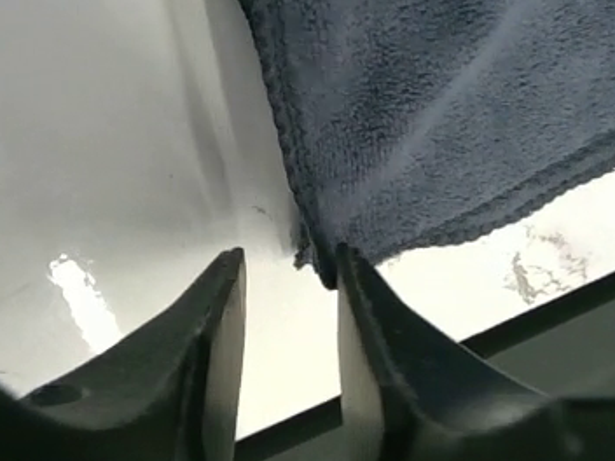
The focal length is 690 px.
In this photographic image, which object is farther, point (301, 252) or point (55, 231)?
point (301, 252)

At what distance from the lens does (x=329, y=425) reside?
0.725ft

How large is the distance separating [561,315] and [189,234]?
141 millimetres

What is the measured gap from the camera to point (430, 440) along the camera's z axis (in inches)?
2.02

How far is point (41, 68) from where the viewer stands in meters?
0.120

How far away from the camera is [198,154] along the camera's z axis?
143 mm

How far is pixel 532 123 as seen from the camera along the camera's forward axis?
0.168 meters

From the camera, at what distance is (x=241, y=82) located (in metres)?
0.137

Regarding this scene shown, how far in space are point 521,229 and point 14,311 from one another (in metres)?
0.137

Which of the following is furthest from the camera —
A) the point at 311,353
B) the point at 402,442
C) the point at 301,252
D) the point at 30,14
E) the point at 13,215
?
the point at 311,353

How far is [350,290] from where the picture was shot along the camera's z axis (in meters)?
0.120

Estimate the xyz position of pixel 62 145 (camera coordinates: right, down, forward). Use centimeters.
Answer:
(-4.7, -1.6, 13.0)

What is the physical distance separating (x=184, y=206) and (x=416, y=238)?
0.064 meters

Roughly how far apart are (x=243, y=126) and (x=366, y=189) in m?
0.033

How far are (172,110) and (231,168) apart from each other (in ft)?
0.066

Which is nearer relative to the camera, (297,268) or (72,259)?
(72,259)

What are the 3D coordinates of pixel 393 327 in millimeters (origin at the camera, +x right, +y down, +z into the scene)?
(12, 14, 99)

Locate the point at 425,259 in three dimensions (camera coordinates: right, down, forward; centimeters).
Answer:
(3.2, 0.8, 19.1)

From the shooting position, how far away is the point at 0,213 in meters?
0.134

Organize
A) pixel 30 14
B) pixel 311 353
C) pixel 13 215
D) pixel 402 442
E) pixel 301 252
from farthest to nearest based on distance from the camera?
1. pixel 311 353
2. pixel 301 252
3. pixel 13 215
4. pixel 30 14
5. pixel 402 442

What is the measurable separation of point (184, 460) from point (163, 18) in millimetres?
80

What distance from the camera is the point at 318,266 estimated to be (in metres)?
0.170
